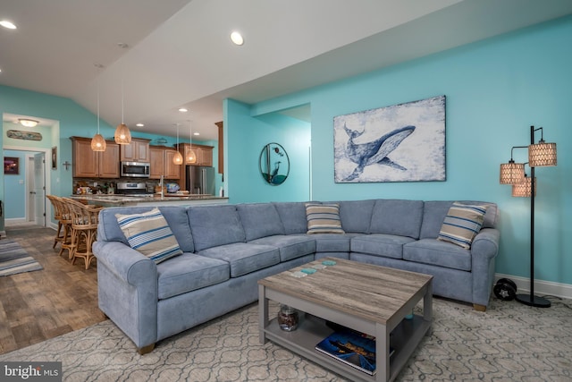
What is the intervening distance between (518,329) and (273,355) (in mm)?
1804

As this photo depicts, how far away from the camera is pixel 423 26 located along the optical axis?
270cm

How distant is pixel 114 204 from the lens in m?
3.78

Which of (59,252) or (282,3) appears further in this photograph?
(59,252)

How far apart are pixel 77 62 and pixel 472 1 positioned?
5.70 m

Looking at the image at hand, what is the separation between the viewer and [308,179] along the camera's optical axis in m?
6.37

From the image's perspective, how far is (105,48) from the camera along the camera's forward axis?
441 cm

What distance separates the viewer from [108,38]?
4094 mm

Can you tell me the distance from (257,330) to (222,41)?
3.34 meters

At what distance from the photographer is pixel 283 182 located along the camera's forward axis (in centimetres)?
574

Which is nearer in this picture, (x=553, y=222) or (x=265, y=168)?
(x=553, y=222)

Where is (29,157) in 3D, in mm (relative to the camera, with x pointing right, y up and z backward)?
(-7410, 954, -8227)

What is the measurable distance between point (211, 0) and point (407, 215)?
3.31 meters

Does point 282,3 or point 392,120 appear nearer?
point 282,3

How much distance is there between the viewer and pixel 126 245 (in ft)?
7.24

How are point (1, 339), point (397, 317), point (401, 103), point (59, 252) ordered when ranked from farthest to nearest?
point (59, 252), point (401, 103), point (1, 339), point (397, 317)

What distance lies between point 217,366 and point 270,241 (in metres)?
1.44

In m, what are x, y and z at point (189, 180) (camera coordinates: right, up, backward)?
(-2.78, 0.31, -8.16)

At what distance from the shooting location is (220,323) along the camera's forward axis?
87.3 inches

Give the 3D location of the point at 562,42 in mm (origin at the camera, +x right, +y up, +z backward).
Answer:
(2598, 1394, -2680)

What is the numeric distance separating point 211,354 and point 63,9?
4.28m

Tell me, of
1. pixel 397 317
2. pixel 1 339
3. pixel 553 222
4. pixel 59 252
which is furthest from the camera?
pixel 59 252

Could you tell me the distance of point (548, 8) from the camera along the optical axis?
248 cm
